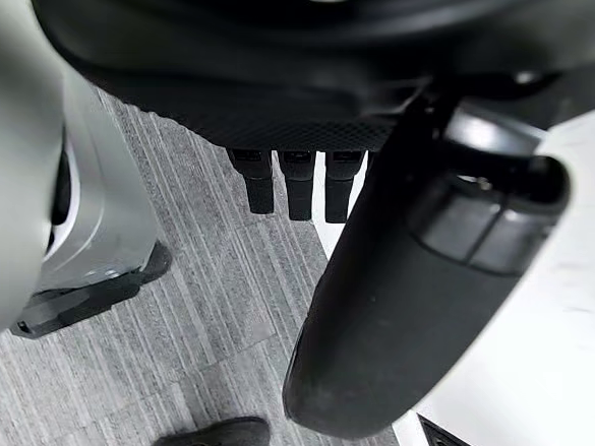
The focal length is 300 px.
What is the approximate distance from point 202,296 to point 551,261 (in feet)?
1.681

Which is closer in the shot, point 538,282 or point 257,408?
point 538,282

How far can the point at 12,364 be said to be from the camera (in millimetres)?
482

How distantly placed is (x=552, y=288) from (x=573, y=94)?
244 mm

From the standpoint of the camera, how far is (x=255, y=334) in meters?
0.569

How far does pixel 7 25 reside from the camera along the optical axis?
3.34 inches

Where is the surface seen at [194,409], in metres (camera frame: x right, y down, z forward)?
(-0.178, 0.325, 0.522)

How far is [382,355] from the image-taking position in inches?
2.34

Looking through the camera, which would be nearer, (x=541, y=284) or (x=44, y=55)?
(x=44, y=55)

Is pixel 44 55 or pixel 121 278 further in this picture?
pixel 121 278

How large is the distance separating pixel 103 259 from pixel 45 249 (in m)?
0.079

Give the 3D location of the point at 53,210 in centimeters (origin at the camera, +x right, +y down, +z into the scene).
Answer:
(-8.3, -0.4, 11.0)

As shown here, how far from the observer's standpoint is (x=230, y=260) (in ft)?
1.921

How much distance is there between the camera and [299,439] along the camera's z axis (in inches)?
21.61

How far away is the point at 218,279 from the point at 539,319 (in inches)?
19.11

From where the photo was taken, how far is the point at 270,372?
0.561m

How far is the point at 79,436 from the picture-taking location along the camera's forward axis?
482mm

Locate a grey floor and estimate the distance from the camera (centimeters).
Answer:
(179, 318), 54.5 centimeters
